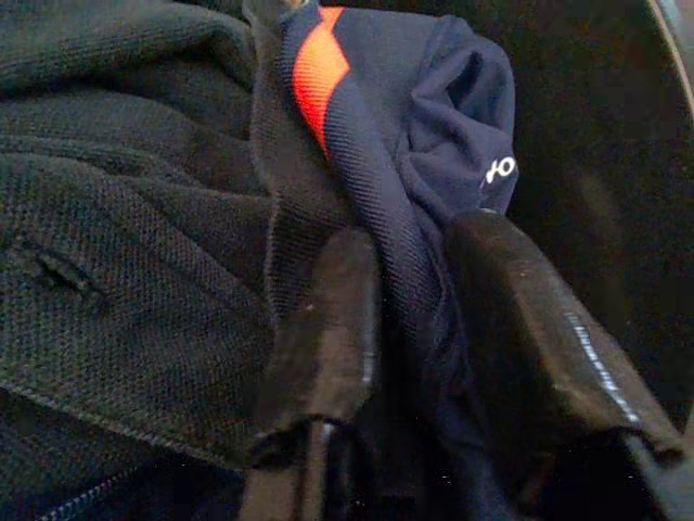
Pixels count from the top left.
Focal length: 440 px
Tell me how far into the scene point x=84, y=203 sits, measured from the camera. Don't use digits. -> Eight centimetres.
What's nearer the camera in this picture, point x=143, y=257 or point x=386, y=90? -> Point x=143, y=257.
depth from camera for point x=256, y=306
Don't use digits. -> Ten centimetres.
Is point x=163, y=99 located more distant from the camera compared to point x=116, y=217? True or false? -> True.
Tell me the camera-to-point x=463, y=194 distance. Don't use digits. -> Eleven centimetres.
